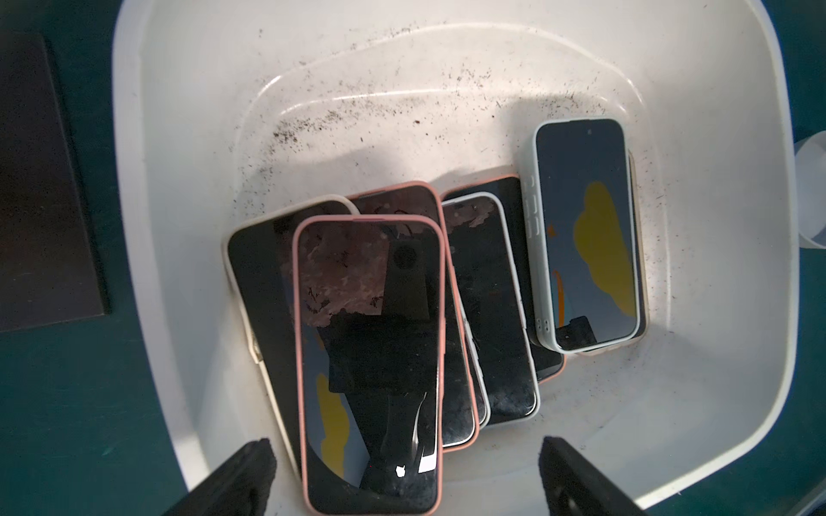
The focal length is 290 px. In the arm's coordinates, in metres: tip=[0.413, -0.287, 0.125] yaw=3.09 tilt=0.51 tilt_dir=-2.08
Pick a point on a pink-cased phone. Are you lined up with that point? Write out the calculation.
Pink-cased phone: pixel (340, 219)
Spot straight below the gripper: (380, 378)
Error right in the picture ≈ -0.020 m
Error up in the picture ≈ 0.078 m
Picture right, in the arm's axes = (cos(yaw), sin(yaw)) = (cos(3.09), sin(3.09)) = (-0.999, 0.052)
Picture up, in the arm's axes = (-sin(yaw), cos(yaw)) = (-0.052, -0.999)
Move = error right * picture right + error up * picture up = -0.020 * (-0.999, 0.052) + 0.078 * (-0.052, -0.999) = (0.016, -0.079) m
Goal = tip + move = (0.413, -0.287) + (0.016, -0.079) = (0.429, -0.366) m
Length of the move = sqrt(0.016^2 + (-0.079)^2) = 0.081 m
Lined up (within 0.02 m)? 0.081 >= 0.02, so no
